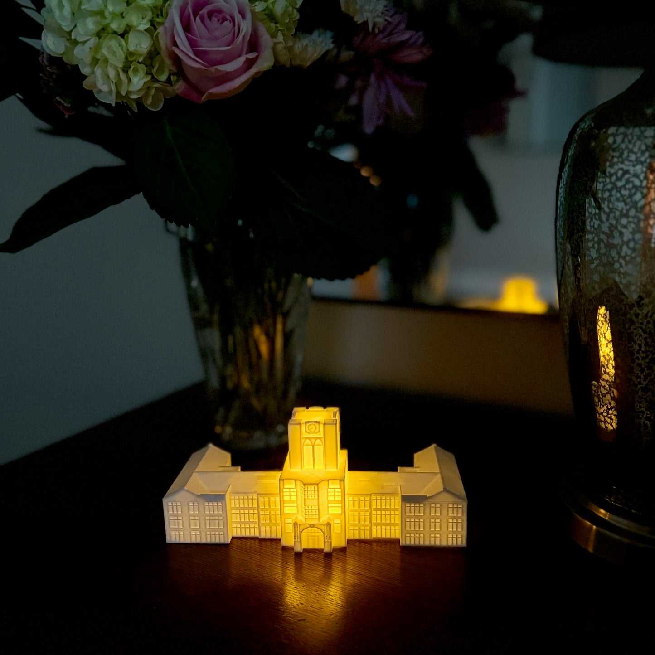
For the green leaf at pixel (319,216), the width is 7.6cm.
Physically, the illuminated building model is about 18.5cm in length.
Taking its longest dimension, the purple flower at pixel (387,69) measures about 8.3cm.
